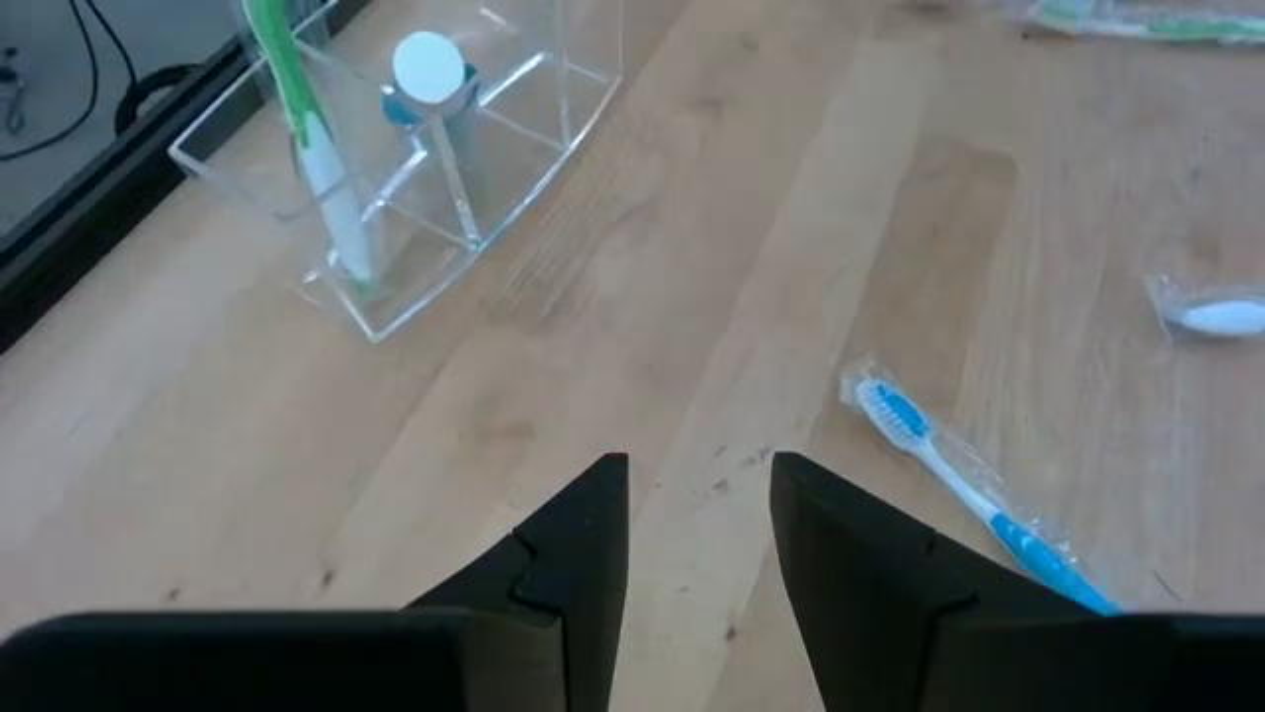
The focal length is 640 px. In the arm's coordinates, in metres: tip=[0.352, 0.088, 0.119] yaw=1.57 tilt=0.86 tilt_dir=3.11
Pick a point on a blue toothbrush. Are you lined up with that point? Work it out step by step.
Blue toothbrush: pixel (981, 503)
Spot straight below the gripper: (653, 595)
Error right in the image ~ 0.117 m
Error up in the image ~ 0.031 m
Image right, in the arm's axes = (cos(yaw), sin(yaw)) = (cos(1.57), sin(1.57)) = (0.001, 1.000)
Image up, in the arm's axes = (-sin(yaw), cos(yaw)) = (-1.000, 0.001)
Move = error right * image right + error up * image up = 0.117 * (0.001, 1.000) + 0.031 * (-1.000, 0.001) = (-0.031, 0.117) m
New position = tip + move = (0.352, 0.088) + (-0.031, 0.117) = (0.321, 0.205) m
Distance to move = sqrt((-0.031)**2 + 0.117**2) = 0.121 m
Lined up (within 0.02 m)? 0.121 >= 0.02, so no
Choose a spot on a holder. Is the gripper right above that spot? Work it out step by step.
Holder: pixel (427, 188)
Spot straight below the gripper: (653, 595)
Error right in the image ~ -0.102 m
Error up in the image ~ 0.174 m
Image right, in the arm's axes = (cos(yaw), sin(yaw)) = (cos(1.57), sin(1.57)) = (0.001, 1.000)
Image up, in the arm's axes = (-sin(yaw), cos(yaw)) = (-1.000, 0.001)
Move = error right * image right + error up * image up = -0.102 * (0.001, 1.000) + 0.174 * (-1.000, 0.001) = (-0.174, -0.102) m
New position = tip + move = (0.352, 0.088) + (-0.174, -0.102) = (0.178, -0.014) m
Distance to move = sqrt((-0.174)**2 + (-0.102)**2) = 0.202 m
Lined up (within 0.02 m)? 0.202 >= 0.02, so no
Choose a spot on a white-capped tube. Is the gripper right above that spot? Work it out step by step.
White-capped tube: pixel (429, 80)
Spot straight below the gripper: (653, 595)
Error right in the image ~ -0.078 m
Error up in the image ~ 0.148 m
Image right, in the arm's axes = (cos(yaw), sin(yaw)) = (cos(1.57), sin(1.57)) = (0.001, 1.000)
Image up, in the arm's axes = (-sin(yaw), cos(yaw)) = (-1.000, 0.001)
Move = error right * image right + error up * image up = -0.078 * (0.001, 1.000) + 0.148 * (-1.000, 0.001) = (-0.148, -0.078) m
New position = tip + move = (0.352, 0.088) + (-0.148, -0.078) = (0.204, 0.010) m
Distance to move = sqrt((-0.148)**2 + (-0.078)**2) = 0.167 m
Lined up (within 0.02 m)? 0.167 >= 0.02, so no
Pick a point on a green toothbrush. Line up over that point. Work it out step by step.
Green toothbrush: pixel (313, 137)
Spot straight below the gripper: (653, 595)
Error right in the image ~ -0.121 m
Error up in the image ~ 0.138 m
Image right, in the arm's axes = (cos(yaw), sin(yaw)) = (cos(1.57), sin(1.57)) = (0.001, 1.000)
Image up, in the arm's axes = (-sin(yaw), cos(yaw)) = (-1.000, 0.001)
Move = error right * image right + error up * image up = -0.121 * (0.001, 1.000) + 0.138 * (-1.000, 0.001) = (-0.138, -0.121) m
New position = tip + move = (0.352, 0.088) + (-0.138, -0.121) = (0.214, -0.033) m
Distance to move = sqrt((-0.138)**2 + (-0.121)**2) = 0.184 m
Lined up before the move (within 0.02 m)? 0.184 >= 0.02, so no
